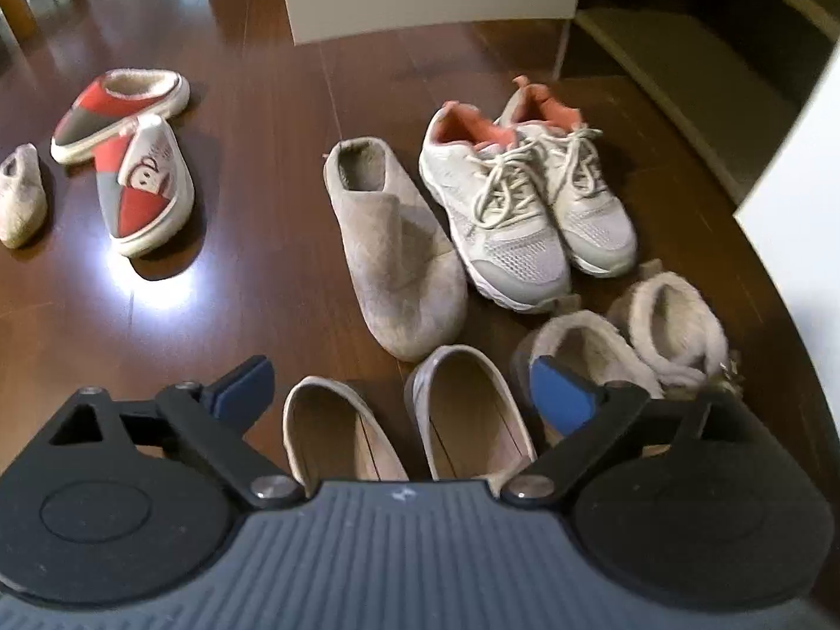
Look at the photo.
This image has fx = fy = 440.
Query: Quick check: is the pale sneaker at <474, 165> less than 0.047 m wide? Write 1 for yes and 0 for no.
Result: 0
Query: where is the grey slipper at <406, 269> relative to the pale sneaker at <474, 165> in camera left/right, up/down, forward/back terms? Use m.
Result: left by 0.065 / down by 0.098 / back by 0.011
